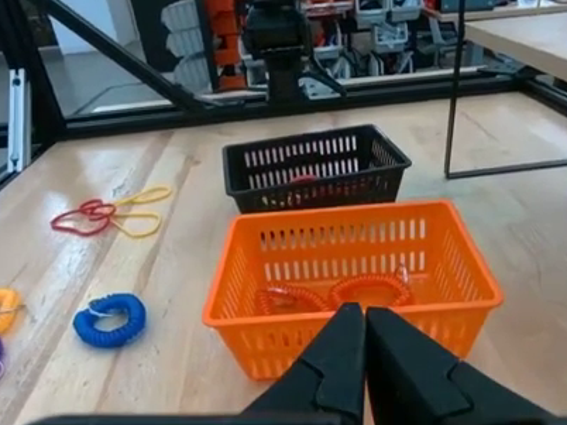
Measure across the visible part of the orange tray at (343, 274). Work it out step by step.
Real size ≈ 15.1 cm
Edges: (206, 302), (494, 277)
Size in the image = √((494 - 206)² + (302 - 277)²) = 289 px
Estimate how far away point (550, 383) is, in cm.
24.7
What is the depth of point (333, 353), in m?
0.076
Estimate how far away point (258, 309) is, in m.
0.304
